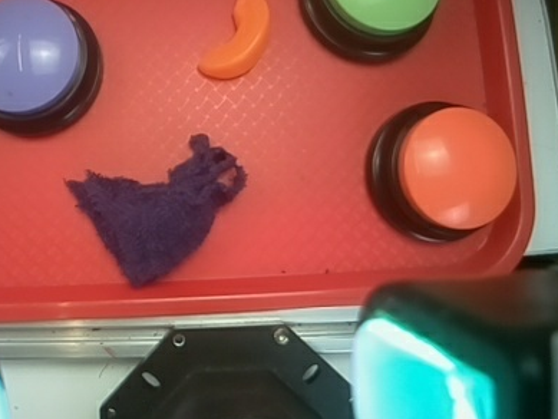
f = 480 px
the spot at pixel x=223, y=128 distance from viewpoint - 0.293 m.
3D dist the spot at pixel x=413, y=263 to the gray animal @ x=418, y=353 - Not in view.
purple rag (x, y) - x=158, y=208
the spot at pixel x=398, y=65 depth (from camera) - 0.317 m.
